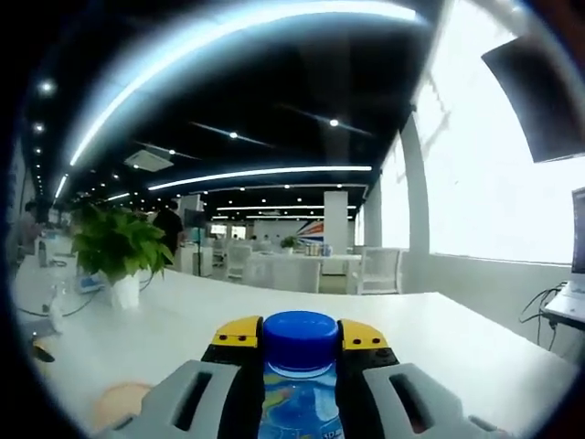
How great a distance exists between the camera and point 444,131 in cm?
124.4

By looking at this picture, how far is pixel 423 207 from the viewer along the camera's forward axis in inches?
73.47

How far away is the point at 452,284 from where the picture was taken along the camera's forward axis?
3.686ft

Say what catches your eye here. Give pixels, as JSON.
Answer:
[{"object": "Mizone bottle", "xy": [299, 389]}]

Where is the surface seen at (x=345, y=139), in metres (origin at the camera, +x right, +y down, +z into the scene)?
(0.798, -1.534, 3.155)

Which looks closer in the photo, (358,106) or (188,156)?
(358,106)

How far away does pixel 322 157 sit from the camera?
3778mm

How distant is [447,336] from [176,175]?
5166mm

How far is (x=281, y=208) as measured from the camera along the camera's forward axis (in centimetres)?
501.2

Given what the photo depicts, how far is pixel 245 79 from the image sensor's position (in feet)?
5.964

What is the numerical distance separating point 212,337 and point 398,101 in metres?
3.164

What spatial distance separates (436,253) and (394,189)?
180.0cm

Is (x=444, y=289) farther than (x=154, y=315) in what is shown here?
Yes

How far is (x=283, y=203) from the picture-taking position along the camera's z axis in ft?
16.885

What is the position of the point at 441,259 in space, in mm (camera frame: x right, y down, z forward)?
(1266, 304, 1374)

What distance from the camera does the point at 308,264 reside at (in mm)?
1055

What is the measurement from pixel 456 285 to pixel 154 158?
4.754 metres

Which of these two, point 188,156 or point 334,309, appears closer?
point 334,309
